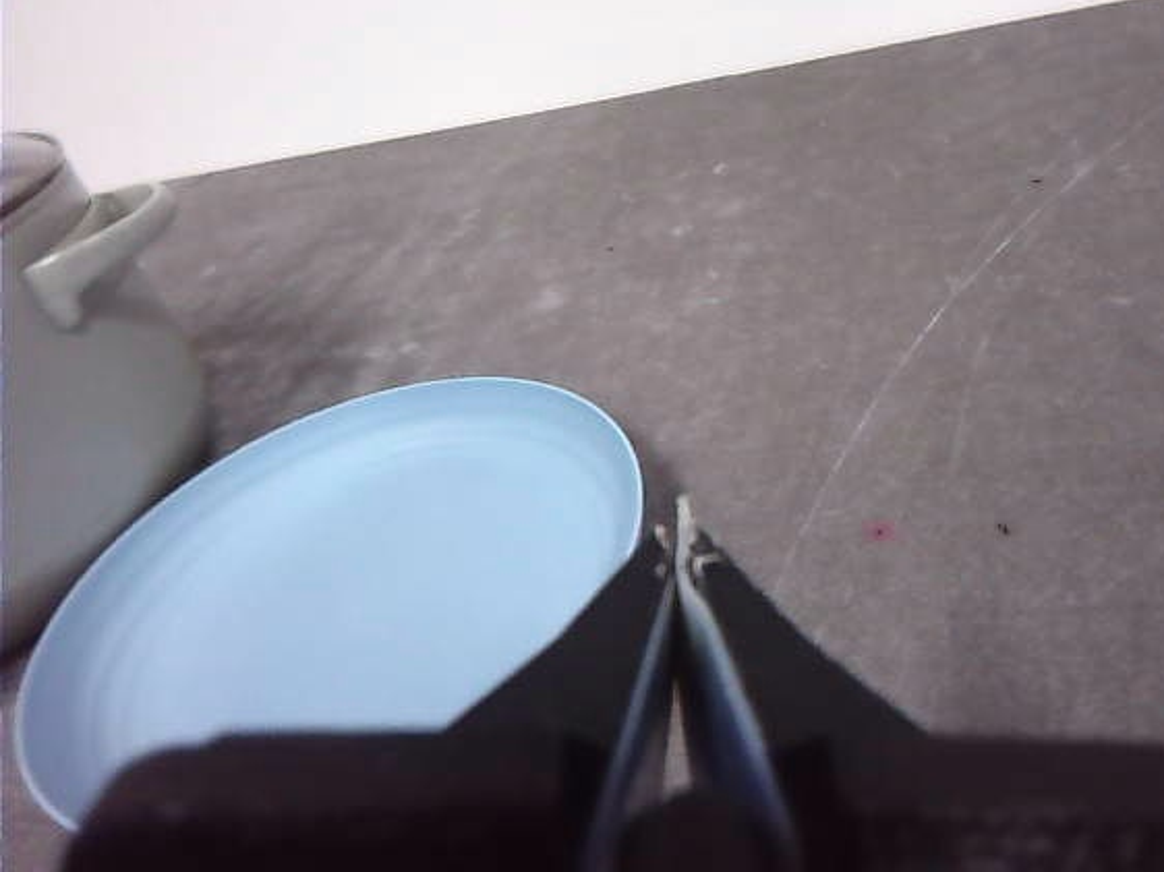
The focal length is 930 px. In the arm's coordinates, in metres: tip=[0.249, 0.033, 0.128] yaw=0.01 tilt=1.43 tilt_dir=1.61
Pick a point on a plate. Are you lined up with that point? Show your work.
Plate: pixel (334, 583)
Spot straight below the gripper: below the picture
Error right in the picture: about -0.142 m
Error up in the picture: about 0.141 m
Picture right, in the arm's axes = (cos(yaw), sin(yaw)) = (cos(0.01), sin(0.01)) = (1.000, 0.010)
Picture up, in the arm's axes = (-sin(yaw), cos(yaw)) = (-0.010, 1.000)
Move = error right * picture right + error up * picture up = -0.142 * (1.000, 0.010) + 0.141 * (-0.010, 1.000) = (-0.143, 0.140) m
Goal = tip + move = (0.249, 0.033) + (-0.143, 0.140) = (0.106, 0.173) m
Distance to move = sqrt((-0.143)^2 + 0.140^2) = 0.200 m
Lined up (within 0.02 m)? 0.200 >= 0.02, so no
